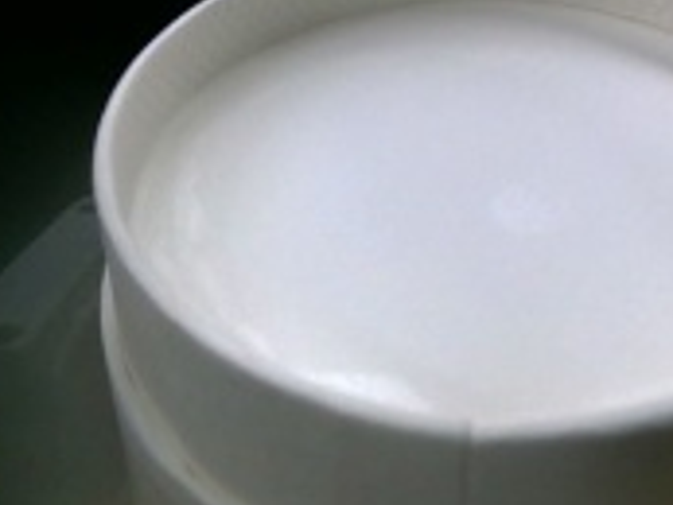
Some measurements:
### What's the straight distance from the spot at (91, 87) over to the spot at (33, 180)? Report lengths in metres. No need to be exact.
0.16 m

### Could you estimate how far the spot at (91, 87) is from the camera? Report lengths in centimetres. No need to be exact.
125 cm

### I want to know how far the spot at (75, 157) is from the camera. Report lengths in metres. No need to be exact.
1.28 m

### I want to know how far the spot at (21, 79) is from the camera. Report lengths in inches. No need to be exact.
47 in

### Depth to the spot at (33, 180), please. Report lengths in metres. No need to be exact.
1.26 m

